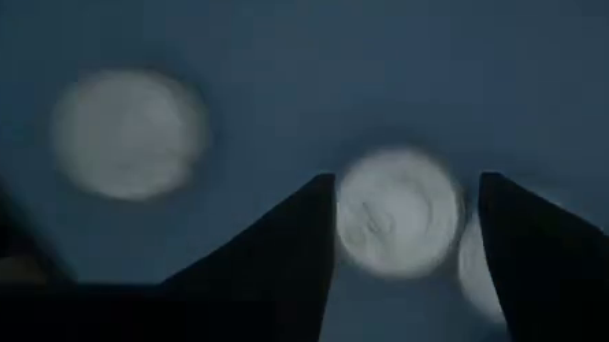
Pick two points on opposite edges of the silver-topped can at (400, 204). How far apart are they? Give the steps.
Physical span ~ 8.8 cm
Edges: (400, 147), (400, 278)
Span in pixels = 278 - 147 = 131 px
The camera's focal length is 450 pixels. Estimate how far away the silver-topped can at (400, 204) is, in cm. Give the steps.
Distance = focal length * physical span / span in pixels = 450 * 8.8 / 131 = 30.2 cm
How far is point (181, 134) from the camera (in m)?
0.279
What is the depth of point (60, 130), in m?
0.308
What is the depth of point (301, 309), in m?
0.070
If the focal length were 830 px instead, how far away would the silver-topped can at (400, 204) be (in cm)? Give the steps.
Distance = focal length * physical span / span in pixels = 830 * 8.8 / 131 = 55.8 cm
